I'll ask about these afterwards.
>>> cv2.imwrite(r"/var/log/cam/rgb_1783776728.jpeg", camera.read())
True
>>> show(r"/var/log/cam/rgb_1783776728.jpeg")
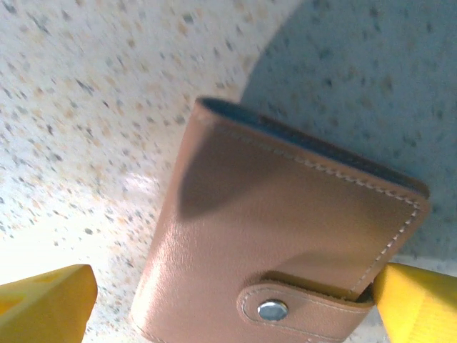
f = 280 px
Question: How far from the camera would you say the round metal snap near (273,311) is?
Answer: 9.2 cm

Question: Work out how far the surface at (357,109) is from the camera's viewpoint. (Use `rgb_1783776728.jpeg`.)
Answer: 8.5 cm

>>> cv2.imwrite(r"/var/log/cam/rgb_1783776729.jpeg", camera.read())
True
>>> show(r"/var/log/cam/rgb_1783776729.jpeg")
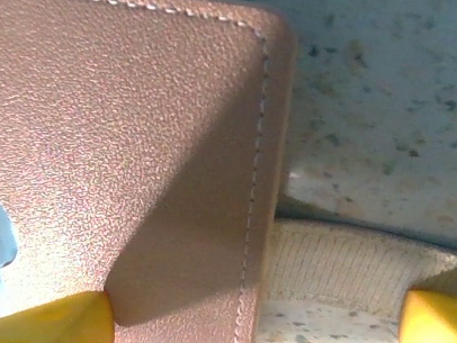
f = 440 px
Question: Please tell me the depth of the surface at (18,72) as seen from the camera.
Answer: 7.7 cm

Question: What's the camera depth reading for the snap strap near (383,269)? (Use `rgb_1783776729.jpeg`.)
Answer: 8.8 cm

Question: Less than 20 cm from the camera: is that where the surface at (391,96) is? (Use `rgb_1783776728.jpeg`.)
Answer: yes

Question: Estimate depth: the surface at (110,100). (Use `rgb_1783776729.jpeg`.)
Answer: 7.5 cm

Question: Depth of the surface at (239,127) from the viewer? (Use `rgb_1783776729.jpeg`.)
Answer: 7.1 cm

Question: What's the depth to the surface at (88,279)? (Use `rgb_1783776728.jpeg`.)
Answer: 9.0 cm

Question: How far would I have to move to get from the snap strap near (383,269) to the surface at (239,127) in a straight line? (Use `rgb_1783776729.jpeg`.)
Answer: 4.3 cm

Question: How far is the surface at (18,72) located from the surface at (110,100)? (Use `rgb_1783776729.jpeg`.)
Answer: 1.7 cm

